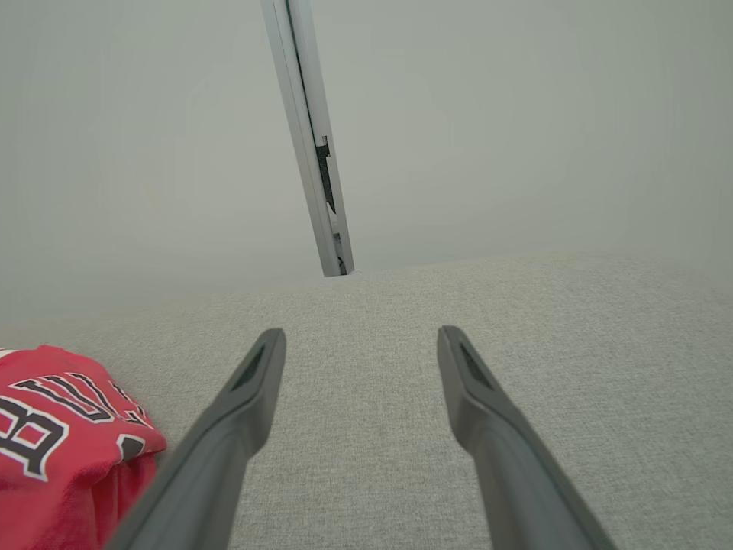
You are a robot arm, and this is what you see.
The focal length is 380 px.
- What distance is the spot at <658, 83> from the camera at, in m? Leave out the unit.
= 0.615
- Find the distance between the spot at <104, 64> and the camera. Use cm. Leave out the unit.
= 58.9
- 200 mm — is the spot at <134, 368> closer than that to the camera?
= no
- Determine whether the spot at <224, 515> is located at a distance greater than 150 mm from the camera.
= no
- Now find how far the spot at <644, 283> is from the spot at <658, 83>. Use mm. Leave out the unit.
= 459
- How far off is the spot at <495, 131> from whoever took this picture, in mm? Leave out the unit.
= 651
